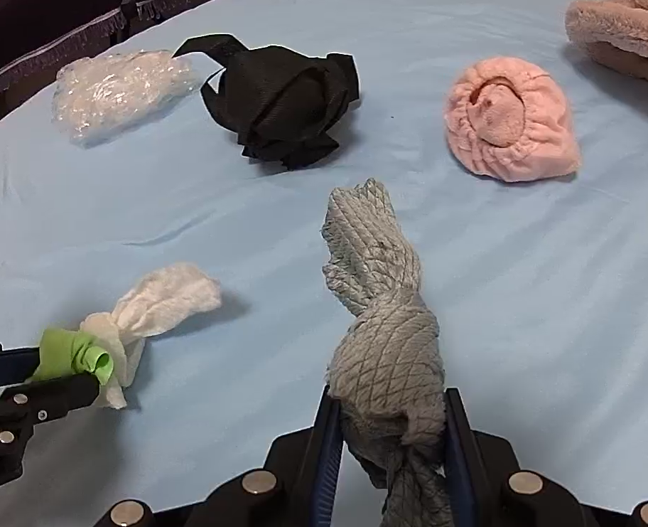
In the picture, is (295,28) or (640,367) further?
(295,28)

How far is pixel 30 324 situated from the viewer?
0.266m

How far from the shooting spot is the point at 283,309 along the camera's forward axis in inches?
9.37

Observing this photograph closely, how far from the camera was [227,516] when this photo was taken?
0.067 meters

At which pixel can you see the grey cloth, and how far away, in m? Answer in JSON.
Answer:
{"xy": [388, 375], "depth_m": 0.107}

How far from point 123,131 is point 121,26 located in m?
0.490

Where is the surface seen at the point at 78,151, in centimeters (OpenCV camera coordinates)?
(-25.2, -11.4, 38.2)

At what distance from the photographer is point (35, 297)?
0.280 meters

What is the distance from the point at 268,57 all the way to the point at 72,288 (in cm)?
20.5

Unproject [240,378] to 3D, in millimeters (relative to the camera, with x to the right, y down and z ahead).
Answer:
(-44, 58, 218)

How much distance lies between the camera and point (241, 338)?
23.2 centimetres

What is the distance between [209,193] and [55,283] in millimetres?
137

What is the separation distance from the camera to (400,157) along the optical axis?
295 millimetres

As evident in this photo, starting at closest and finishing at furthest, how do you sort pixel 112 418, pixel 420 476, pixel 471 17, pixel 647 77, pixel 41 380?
pixel 420 476, pixel 41 380, pixel 112 418, pixel 647 77, pixel 471 17

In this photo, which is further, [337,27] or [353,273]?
[337,27]

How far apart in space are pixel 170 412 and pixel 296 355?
0.248 ft

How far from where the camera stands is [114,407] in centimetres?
20.9

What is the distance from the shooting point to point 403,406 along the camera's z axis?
0.102 m
